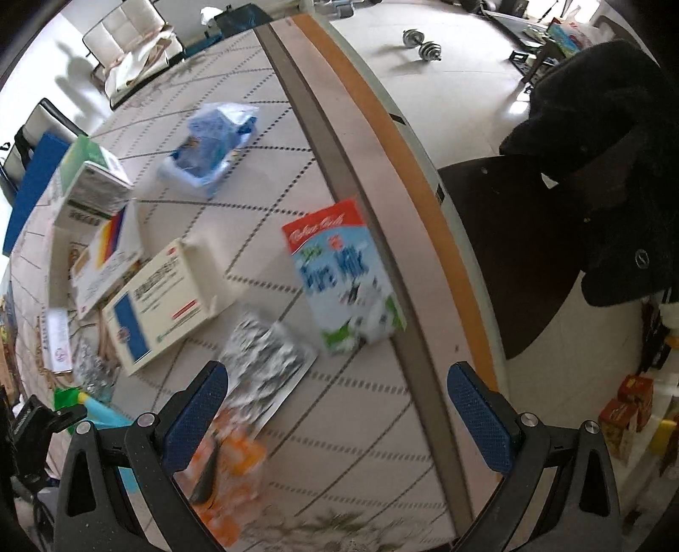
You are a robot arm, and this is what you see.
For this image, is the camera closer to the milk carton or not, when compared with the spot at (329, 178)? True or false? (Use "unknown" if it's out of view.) true
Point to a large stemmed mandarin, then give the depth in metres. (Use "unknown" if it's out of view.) unknown
